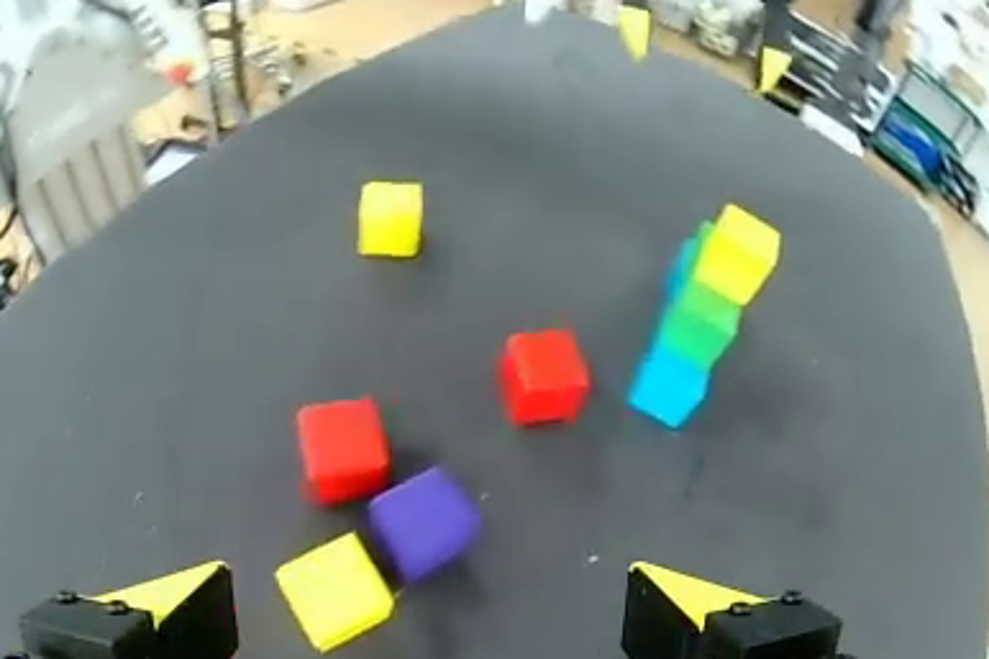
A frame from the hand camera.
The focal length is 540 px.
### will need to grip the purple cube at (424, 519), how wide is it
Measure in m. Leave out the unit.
0.036

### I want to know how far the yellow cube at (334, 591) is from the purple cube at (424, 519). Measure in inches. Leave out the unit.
1.6

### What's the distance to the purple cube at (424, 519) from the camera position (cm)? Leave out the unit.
19.0

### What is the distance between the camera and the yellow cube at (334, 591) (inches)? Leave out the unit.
6.7

